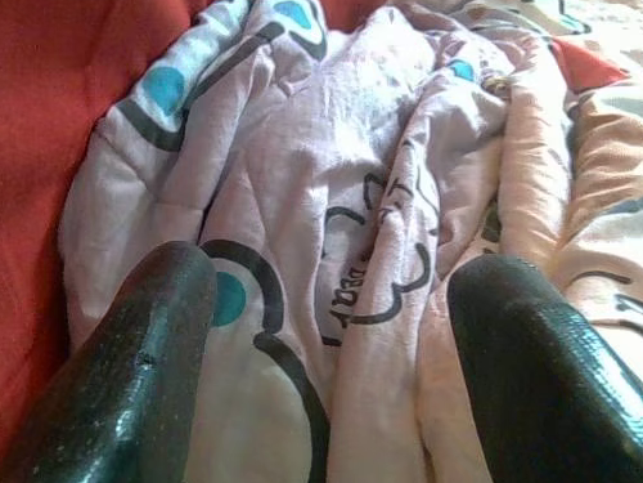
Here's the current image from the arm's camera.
### please estimate depth for pixel (x=525, y=116)
That's 0.310 metres.

### Does pixel (x=491, y=21) or pixel (x=172, y=9) sit farther from the camera?
Pixel (x=491, y=21), it's more distant.

### Relative to the camera, is pixel (x=399, y=365) farther off than pixel (x=470, y=79)? Reply YES or NO.
NO

